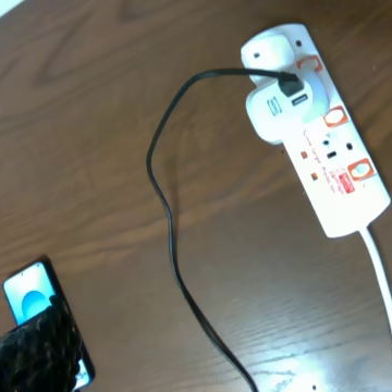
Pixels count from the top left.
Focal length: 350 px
Determine the left-right offset of the red-rimmed switch at x=361, y=170 from the fingertips.
=> 10.9 cm right
Could you work out the full three-part move from my fingertips to the white adapter at x=268, y=109?
=> 2.5 cm right, 1.2 cm up, 23.3 cm forward
Along the line the hand is pointing, how far ahead of the fingertips does the red-rimmed switch at x=361, y=170 lie?
=> 22.6 cm
